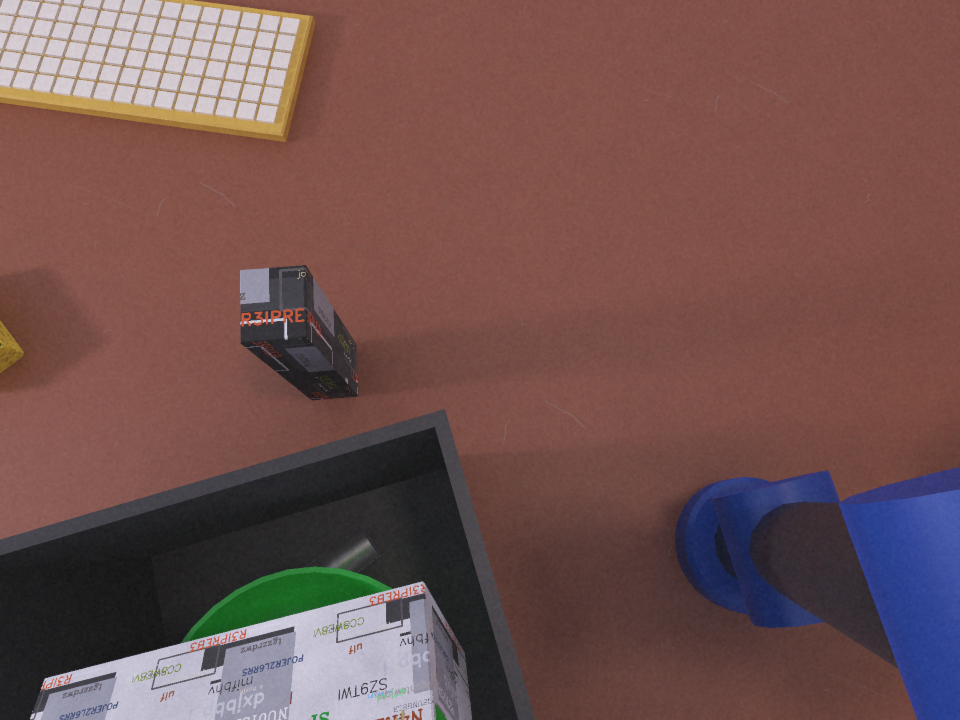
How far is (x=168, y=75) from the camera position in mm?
627

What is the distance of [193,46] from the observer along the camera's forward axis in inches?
24.99

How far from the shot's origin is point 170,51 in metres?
0.64

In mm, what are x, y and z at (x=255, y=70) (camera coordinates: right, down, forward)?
(-207, -267, 629)

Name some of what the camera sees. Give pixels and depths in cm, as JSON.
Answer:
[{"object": "box", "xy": [297, 331], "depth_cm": 39.8}]

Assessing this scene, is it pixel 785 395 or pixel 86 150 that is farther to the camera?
pixel 86 150

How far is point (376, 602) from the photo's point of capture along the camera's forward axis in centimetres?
31.1

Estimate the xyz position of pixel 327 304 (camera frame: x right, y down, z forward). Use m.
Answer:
(-0.105, -0.038, 0.467)

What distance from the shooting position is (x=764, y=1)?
670mm

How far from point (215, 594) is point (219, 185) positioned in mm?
353

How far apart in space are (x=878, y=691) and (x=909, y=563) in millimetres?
454

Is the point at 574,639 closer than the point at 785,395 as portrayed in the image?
Yes

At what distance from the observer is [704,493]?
0.52m

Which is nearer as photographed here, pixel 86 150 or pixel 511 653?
pixel 511 653

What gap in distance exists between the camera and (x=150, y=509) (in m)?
0.33

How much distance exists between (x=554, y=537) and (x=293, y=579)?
225 mm

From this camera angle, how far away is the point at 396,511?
1.791ft

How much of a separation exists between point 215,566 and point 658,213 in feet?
1.57
